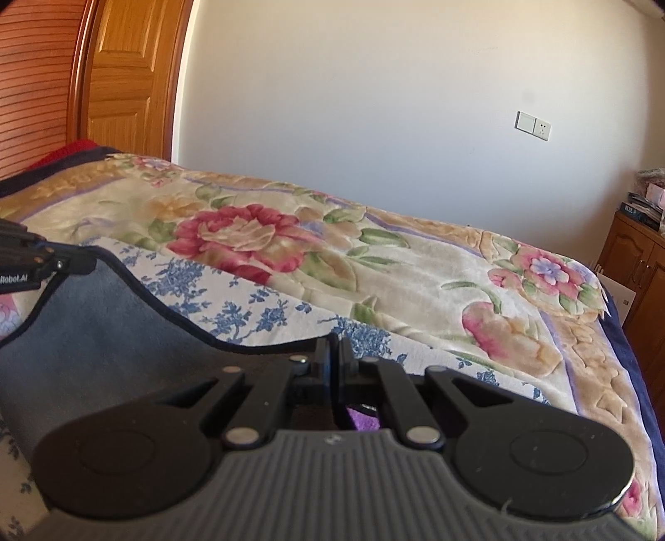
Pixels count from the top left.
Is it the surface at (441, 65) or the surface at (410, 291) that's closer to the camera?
The surface at (410, 291)

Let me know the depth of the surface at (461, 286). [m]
0.475 m

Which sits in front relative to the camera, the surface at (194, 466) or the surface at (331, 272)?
The surface at (194, 466)

